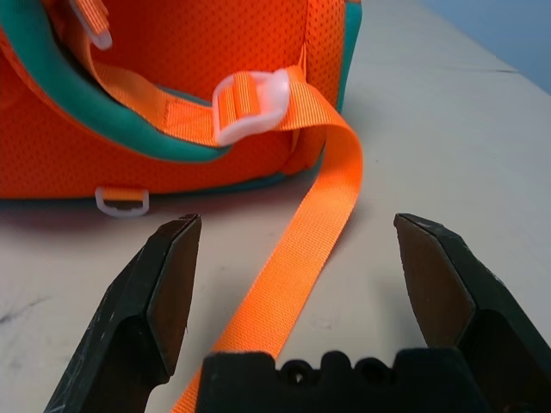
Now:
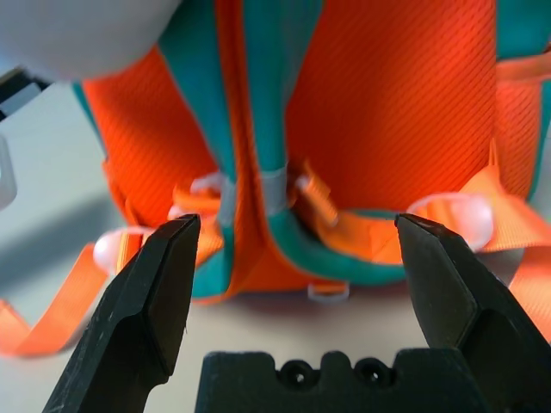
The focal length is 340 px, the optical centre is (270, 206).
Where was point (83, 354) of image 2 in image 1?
on the gripper
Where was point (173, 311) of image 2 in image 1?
on the gripper
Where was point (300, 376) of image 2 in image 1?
on the gripper
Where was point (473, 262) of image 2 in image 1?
on the gripper
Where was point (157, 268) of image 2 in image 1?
on the gripper
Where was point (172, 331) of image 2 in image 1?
on the gripper
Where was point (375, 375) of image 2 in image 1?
on the gripper
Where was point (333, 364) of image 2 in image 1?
on the gripper
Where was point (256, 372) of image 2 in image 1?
on the gripper
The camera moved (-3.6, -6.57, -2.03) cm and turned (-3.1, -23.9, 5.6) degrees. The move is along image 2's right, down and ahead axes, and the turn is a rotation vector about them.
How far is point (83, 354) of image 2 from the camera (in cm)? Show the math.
Match in image 1: it moves with the camera, so can't triangulate
Depth by eye: about 6.5 cm
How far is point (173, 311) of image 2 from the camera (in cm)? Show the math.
Match in image 1: it moves with the camera, so can't triangulate
Depth by eye: about 9.2 cm
